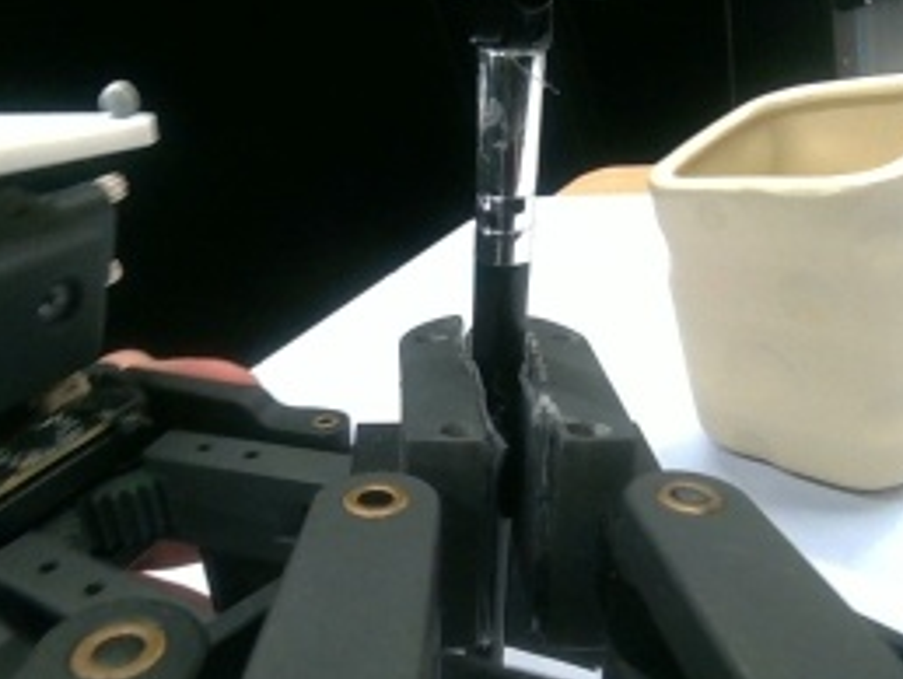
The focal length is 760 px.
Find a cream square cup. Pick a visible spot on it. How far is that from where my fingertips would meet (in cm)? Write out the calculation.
Where the fingertips would meet: at (492, 450), depth ≈ 11.2 cm
Cream square cup: at (834, 197), depth ≈ 18.8 cm
Forward = object depth - fingertip depth = 18.8 - 11.2 = 7.6 cm
Right of the fingertips ≈ 9.1 cm
Down from the fingertips ≈ -5.8 cm
Total distance = sqrt(forward^2 + right^2 + down^2) = sqrt(7.6^2 + 9.1^2 + (-5.8)^2) = 13.2 cm
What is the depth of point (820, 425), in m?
0.233
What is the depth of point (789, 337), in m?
0.221
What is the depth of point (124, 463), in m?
0.151
